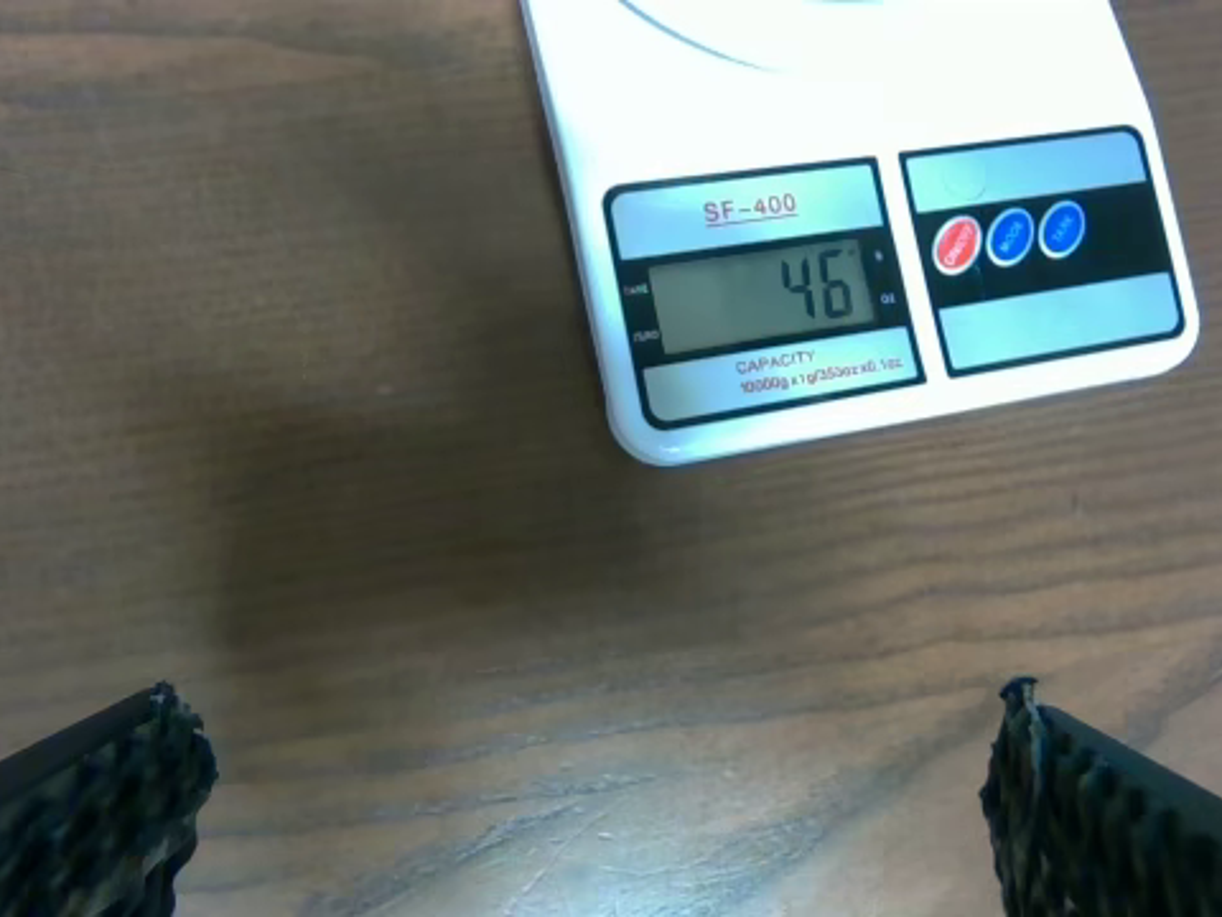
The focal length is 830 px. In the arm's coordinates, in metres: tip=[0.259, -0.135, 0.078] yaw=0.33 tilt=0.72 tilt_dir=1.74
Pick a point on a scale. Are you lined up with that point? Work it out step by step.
Scale: pixel (879, 233)
Going straight down, the gripper lands at: (541, 715)
Offset right in the picture ≈ 0.075 m
Offset up in the picture ≈ 0.110 m
Picture right, in the arm's axes = (cos(yaw), sin(yaw)) = (cos(0.33), sin(0.33)) = (0.946, 0.324)
Picture up, in the arm's axes = (-sin(yaw), cos(yaw)) = (-0.324, 0.946)
Move = offset right × picture right + offset up × picture up = 0.075 × (0.946, 0.324) + 0.110 × (-0.324, 0.946) = (0.035, 0.128) m
New position = tip + move = (0.259, -0.135) + (0.035, 0.128) = (0.294, -0.007) m
Distance to move = √(0.035² + 0.128²) = 0.133 m
Lined up (within 0.02 m)? 0.133 ≥ 0.02, so no
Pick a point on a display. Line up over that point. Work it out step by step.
Display: pixel (787, 291)
Going straight down, the gripper lands at: (541, 715)
Offset right in the picture ≈ 0.052 m
Offset up in the picture ≈ 0.093 m
Picture right, in the arm's axes = (cos(yaw), sin(yaw)) = (cos(0.33), sin(0.33)) = (0.946, 0.324)
Picture up, in the arm's axes = (-sin(yaw), cos(yaw)) = (-0.324, 0.946)
Move = offset right × picture right + offset up × picture up = 0.052 × (0.946, 0.324) + 0.093 × (-0.324, 0.946) = (0.019, 0.105) m
New position = tip + move = (0.259, -0.135) + (0.019, 0.105) = (0.278, -0.030) m
Distance to move = √(0.019² + 0.105²) = 0.107 m
Lined up before the move (within 0.02 m)? 0.107 ≥ 0.02, so no
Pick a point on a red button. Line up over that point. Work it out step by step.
Red button: pixel (958, 245)
Going straight down, the gripper lands at: (541, 715)
Offset right in the picture ≈ 0.094 m
Offset up in the picture ≈ 0.108 m
Picture right, in the arm's axes = (cos(yaw), sin(yaw)) = (cos(0.33), sin(0.33)) = (0.946, 0.324)
Picture up, in the arm's axes = (-sin(yaw), cos(yaw)) = (-0.324, 0.946)
Move = offset right × picture right + offset up × picture up = 0.094 × (0.946, 0.324) + 0.108 × (-0.324, 0.946) = (0.054, 0.133) m
New position = tip + move = (0.259, -0.135) + (0.054, 0.133) = (0.313, -0.002) m
Distance to move = √(0.054² + 0.133²) = 0.144 m
Lined up before the move (within 0.02 m)? 0.144 ≥ 0.02, so no
